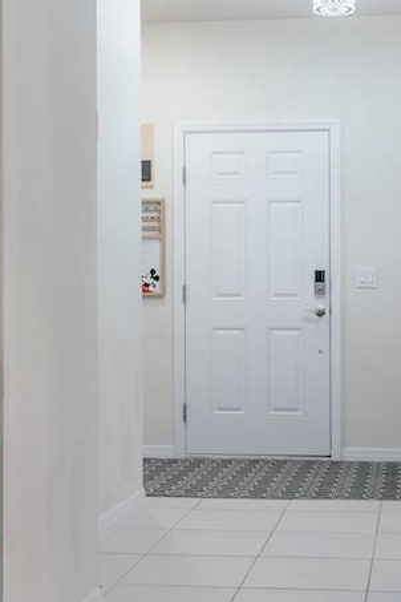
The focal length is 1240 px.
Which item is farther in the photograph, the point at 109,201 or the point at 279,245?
the point at 279,245

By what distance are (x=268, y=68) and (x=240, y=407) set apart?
6.72 ft

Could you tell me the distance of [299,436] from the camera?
24.4ft

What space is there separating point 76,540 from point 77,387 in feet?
1.50

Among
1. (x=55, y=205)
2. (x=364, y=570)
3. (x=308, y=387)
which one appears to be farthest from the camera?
(x=308, y=387)

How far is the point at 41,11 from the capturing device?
340 cm

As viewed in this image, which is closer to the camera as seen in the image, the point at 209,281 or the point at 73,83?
the point at 73,83

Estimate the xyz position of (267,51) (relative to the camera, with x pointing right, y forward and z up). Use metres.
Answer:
(0.40, 7.42, 1.50)

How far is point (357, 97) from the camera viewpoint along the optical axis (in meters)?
7.36

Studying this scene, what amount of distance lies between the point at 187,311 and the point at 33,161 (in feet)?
14.0

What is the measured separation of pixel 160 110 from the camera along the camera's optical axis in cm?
753

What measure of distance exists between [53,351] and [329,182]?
4.16 metres

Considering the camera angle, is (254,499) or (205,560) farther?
(254,499)

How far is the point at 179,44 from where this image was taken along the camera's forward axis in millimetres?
7489

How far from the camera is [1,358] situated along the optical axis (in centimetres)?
305

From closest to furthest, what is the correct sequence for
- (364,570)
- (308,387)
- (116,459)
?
(364,570) → (116,459) → (308,387)

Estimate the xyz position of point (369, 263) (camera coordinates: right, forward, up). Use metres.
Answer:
(1.01, 7.39, 0.22)

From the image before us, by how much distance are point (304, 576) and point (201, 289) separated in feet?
11.0

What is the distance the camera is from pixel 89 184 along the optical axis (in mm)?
3923

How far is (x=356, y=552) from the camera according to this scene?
479 centimetres

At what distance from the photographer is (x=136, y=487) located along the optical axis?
5792mm

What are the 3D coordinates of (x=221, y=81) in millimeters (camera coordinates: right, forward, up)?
(124, 7463, 1324)

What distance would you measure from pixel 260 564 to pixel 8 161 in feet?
6.92
